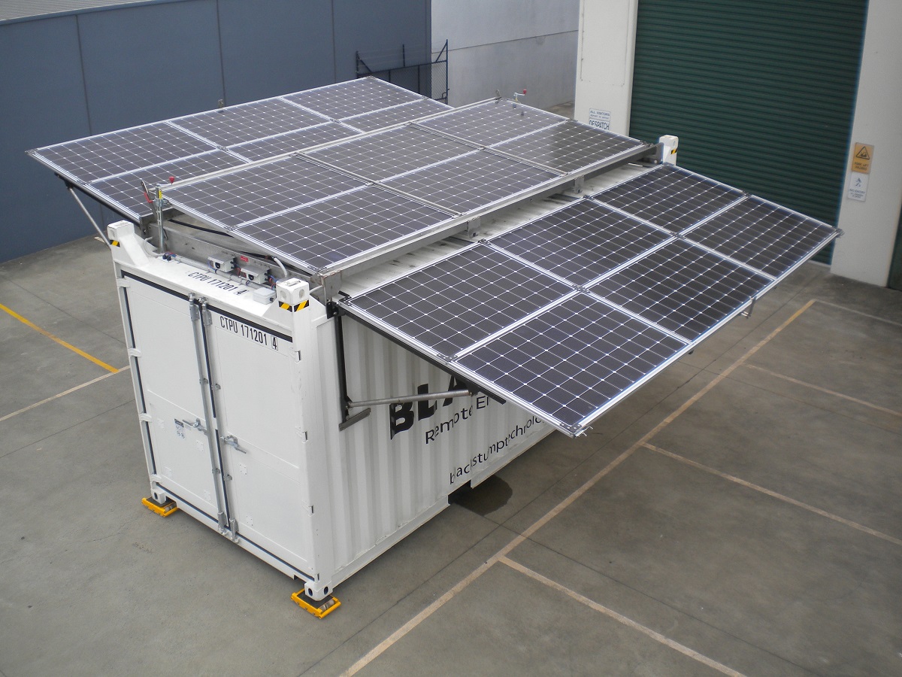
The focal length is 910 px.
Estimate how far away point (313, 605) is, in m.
7.891
